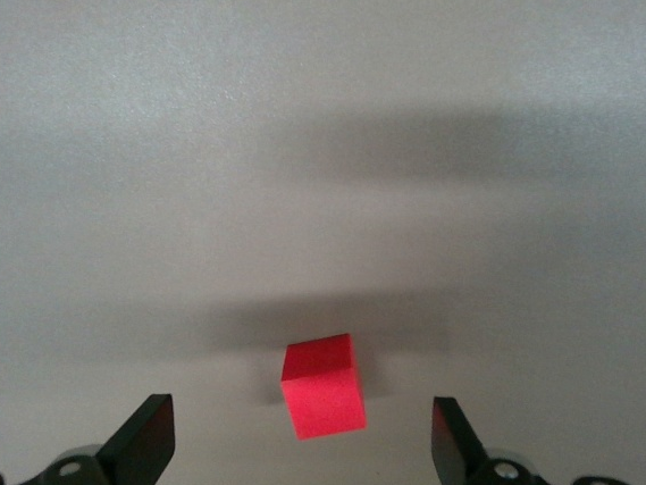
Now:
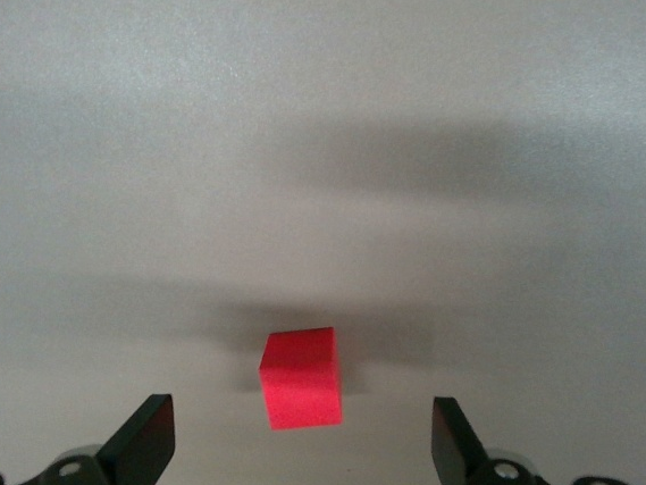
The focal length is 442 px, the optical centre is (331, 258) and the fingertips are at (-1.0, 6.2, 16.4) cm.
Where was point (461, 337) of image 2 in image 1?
[476, 331]
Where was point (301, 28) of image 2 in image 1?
[290, 47]
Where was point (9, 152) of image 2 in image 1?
[21, 194]
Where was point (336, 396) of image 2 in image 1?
[358, 401]
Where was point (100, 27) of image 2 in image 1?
[97, 66]
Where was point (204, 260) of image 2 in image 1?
[218, 279]
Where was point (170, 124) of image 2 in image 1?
[172, 151]
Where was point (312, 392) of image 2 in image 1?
[334, 400]
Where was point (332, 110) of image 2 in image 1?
[327, 122]
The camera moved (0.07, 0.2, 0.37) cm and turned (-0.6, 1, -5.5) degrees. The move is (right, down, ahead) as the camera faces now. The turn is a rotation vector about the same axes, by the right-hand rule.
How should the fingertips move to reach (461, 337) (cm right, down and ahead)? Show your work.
Match in image 1: (476, 331)
Lens distortion: small
Corrected for the turn = (476, 331) rotated by (0.6, -1, 5.5) degrees = (460, 339)
Disparity in y = 339 - 337 = 2 px, too small to triangulate
Estimated depth ≈ 22.3 cm
Right of the camera = (x - centre x) × depth / focal length = (461 - 331) × 22.3 / 442 = 6.6 cm
Down from the camera = (y - centre y) × depth / focal length = (337 - 258) × 22.3 / 442 = 4.0 cm
Offset = (right, down, depth) - fingertips = (6.6, 4.0, 22.3) - (-1.0, 6.2, 16.4) = (7.6, -2.2, 5.9) cm
Between the fingers? no
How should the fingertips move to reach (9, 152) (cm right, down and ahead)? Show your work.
Match in image 1: (21, 194)
Lens distortion: small
Corrected for the turn = (21, 194) rotated by (0.6, -1, 5.5) degrees = (17, 158)
Disparity in x = 17 - 9 = 8 px, too small to triangulate
Estimated depth ≈ 20.2 cm
Right of the camera ≈ -14.9 cm
Down from the camera ≈ -4.9 cm
Offset = (right, down, depth) - fingertips = (-14.9, -4.9, 20.2) - (-1.0, 6.2, 16.4) = (-13.9, -11.1, 3.8) cm
Between the fingers? no
